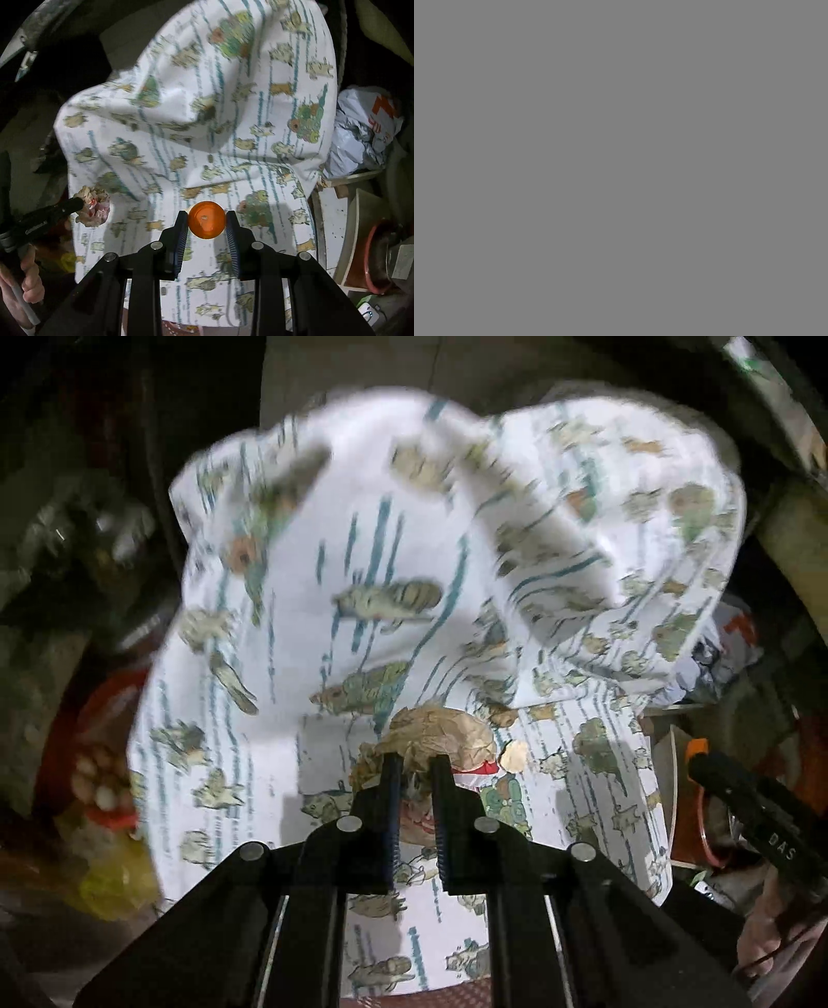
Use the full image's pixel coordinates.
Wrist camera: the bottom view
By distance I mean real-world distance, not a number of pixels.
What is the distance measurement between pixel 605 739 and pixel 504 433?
0.360m

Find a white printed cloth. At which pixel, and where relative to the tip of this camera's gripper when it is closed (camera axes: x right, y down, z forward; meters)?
[311,543], offset (-0.041, -0.091, -0.013)

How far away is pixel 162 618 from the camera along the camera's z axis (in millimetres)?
361

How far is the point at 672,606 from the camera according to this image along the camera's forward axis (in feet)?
0.926

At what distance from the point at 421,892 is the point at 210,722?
0.229 metres

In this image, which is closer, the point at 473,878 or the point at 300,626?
the point at 473,878

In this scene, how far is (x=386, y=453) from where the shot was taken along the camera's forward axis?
3.99 inches

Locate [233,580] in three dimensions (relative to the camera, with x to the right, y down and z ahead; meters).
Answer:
(-0.107, -0.061, 0.163)

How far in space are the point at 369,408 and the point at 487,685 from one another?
0.241 metres

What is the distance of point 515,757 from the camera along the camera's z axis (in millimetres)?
311

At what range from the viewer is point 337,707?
228 mm

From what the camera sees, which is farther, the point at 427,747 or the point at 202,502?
the point at 202,502

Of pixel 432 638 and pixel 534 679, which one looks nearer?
pixel 432 638

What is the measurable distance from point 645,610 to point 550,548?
231 millimetres

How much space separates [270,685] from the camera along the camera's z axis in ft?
0.595

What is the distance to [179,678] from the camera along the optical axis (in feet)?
0.602

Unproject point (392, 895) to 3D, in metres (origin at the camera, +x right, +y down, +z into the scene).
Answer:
(-0.016, 0.179, 0.221)

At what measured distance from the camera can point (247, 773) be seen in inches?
9.98
